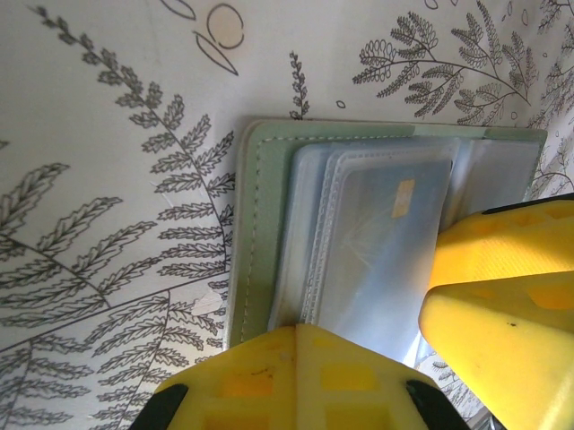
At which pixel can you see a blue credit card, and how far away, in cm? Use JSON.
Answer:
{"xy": [386, 233], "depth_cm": 10.0}

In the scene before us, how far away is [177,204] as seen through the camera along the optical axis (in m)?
0.068

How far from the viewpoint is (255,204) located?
75mm

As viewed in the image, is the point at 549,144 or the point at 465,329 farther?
the point at 549,144

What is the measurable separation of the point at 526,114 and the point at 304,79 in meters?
0.126

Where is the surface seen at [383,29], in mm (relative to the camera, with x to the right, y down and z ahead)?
(23, -46, 85)

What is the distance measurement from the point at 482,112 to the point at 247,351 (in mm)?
117

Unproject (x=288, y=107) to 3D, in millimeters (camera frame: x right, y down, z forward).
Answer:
(0, -24, 76)

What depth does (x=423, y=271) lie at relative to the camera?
0.123 meters

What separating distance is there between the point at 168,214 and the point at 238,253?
0.71 inches

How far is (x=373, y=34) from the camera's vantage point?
8.4cm

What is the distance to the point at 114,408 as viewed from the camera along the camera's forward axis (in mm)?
75

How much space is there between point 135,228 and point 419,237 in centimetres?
8.5

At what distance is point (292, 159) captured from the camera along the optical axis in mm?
76

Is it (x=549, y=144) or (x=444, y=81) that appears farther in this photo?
(x=549, y=144)

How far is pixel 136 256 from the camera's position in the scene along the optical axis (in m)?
0.067

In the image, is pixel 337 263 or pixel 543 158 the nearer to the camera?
pixel 337 263

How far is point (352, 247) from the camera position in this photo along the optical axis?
0.093m

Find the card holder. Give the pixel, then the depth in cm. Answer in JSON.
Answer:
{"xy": [259, 224], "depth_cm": 7.7}
